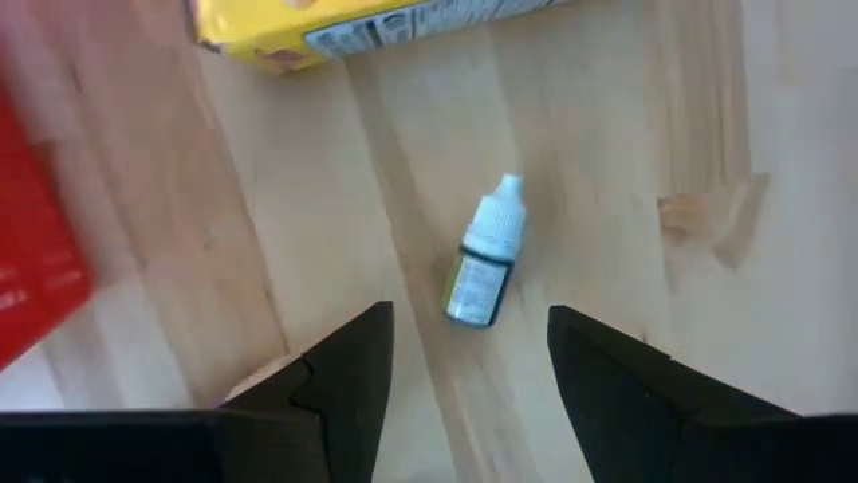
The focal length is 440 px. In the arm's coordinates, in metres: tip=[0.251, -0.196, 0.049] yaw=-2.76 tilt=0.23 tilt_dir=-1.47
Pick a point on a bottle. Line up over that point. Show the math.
Bottle: pixel (489, 247)
Going straight down, the gripper lands at: (460, 297)
Offset right in the image ≈ 0.009 m
Offset up in the image ≈ 0.016 m
Image right, in the arm's axes = (cos(yaw), sin(yaw)) = (cos(-2.76), sin(-2.76)) = (-0.928, -0.372)
Image up, in the arm's axes = (-sin(yaw), cos(yaw)) = (0.372, -0.928)
Move = offset right · image right + offset up · image up = 0.009 · (-0.928, -0.372) + 0.016 · (0.372, -0.928) = (-0.002, -0.018) m
New position = tip + move = (0.251, -0.196) + (-0.002, -0.018) = (0.249, -0.214) m
Length of the move = √((-0.002)² + (-0.018)²) = 0.018 m
Lined up to begin with (within 0.02 m)? 0.018 < 0.02, so yes
